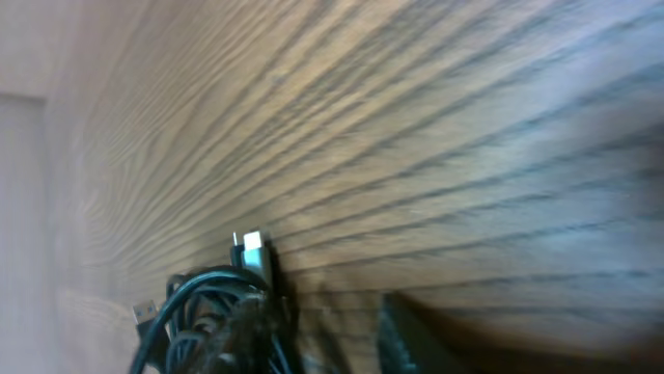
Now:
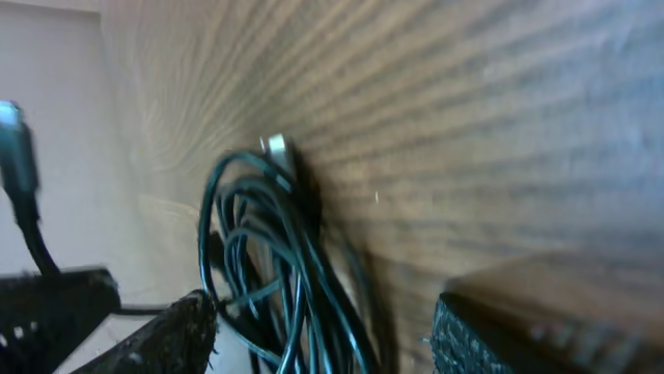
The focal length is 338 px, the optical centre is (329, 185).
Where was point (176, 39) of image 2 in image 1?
[130, 137]
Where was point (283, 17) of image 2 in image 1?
[242, 135]
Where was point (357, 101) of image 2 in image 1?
[310, 217]
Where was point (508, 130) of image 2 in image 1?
[442, 256]
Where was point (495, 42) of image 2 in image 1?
[425, 183]
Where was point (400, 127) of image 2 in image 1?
[350, 244]
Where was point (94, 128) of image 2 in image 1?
[15, 213]
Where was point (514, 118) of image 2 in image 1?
[445, 247]
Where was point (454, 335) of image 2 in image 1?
on the gripper
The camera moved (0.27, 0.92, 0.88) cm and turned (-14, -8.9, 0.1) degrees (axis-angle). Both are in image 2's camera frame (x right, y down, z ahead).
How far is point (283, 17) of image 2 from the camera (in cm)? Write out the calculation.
In image 1: (242, 135)
Lens distortion: small
Corrected for the turn = (242, 135) rotated by (14, 8.9, -0.1) degrees = (292, 48)
Parallax in y = 48 - 17 = 31 px
Pixels from centre = 48 - 185 = -137 px
Depth = (focal length * move down - pixels from centre * move ahead) / parallax = (338 * 0.92 - (-137) * 0.88) / 31 = (310.96 - (-120.56)) / 31 = 431.52 / 31 = 13.9 cm
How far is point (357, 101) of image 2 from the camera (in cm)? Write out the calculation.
In image 1: (310, 217)
Lens distortion: small
Corrected for the turn = (310, 217) rotated by (14, 8.9, -0.1) degrees = (363, 134)
Parallax in y = 134 - 101 = 33 px
Pixels from centre = 134 - 185 = -51 px
Depth = (focal length * move down - pixels from centre * move ahead) / parallax = (338 * 0.92 - (-51) * 0.88) / 33 = (310.96 - (-44.88)) / 33 = 355.84 / 33 = 10.8 cm
